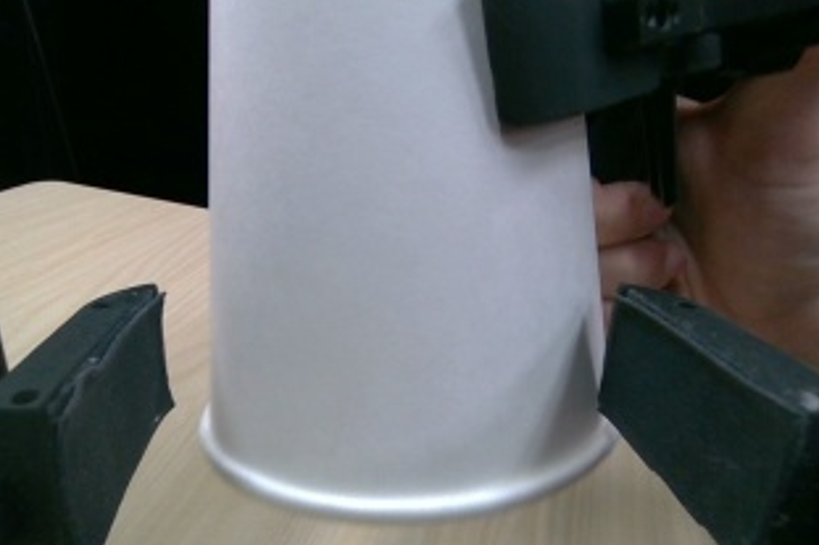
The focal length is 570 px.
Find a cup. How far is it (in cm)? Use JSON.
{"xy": [401, 251], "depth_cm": 8.7}
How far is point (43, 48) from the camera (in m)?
1.100
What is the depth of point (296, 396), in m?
0.096
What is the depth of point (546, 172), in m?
0.091
